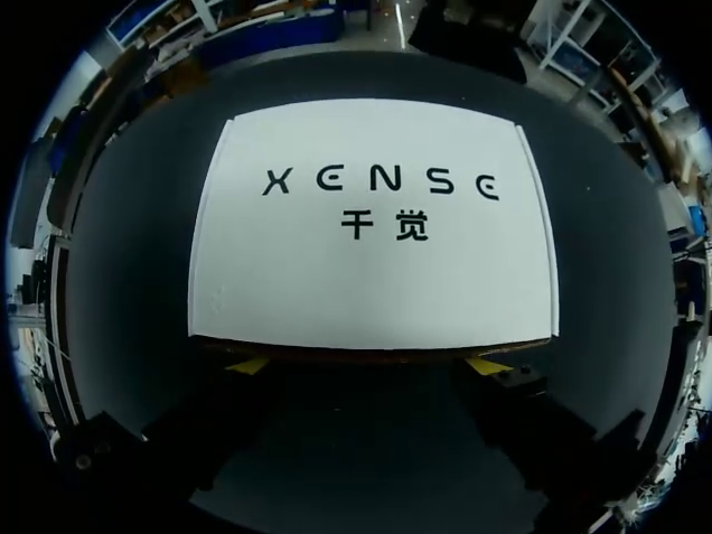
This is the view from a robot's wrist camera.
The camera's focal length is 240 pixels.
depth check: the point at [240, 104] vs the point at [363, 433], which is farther the point at [240, 104]
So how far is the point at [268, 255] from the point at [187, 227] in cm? 13.0 cm
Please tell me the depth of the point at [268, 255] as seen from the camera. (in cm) 9.0 cm
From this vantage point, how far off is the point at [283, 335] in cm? 8.6 cm
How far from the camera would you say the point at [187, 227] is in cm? 15.9 cm
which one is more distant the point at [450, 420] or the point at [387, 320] the point at [450, 420]
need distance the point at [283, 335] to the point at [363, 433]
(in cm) 10.2 cm
